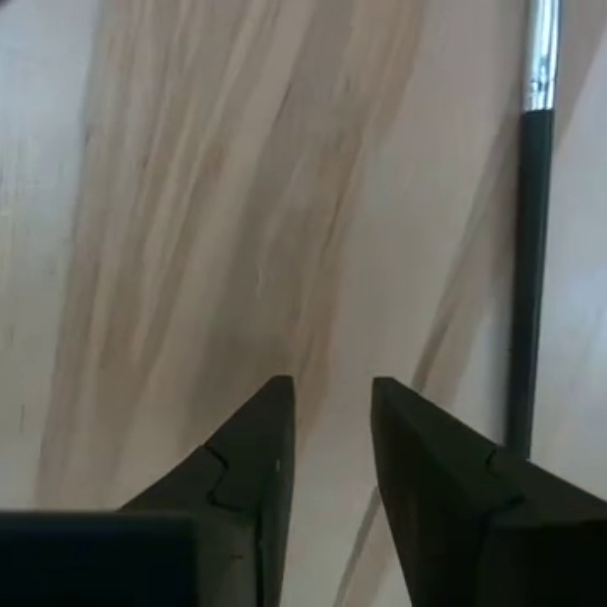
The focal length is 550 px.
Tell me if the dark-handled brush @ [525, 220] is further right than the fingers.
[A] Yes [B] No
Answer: A
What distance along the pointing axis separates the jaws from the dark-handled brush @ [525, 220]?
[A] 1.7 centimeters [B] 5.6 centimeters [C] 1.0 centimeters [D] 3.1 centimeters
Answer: D
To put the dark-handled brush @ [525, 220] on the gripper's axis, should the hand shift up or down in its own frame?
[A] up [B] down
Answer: A
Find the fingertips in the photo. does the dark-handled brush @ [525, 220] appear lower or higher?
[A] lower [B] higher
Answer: B
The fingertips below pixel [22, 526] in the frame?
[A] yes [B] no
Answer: B
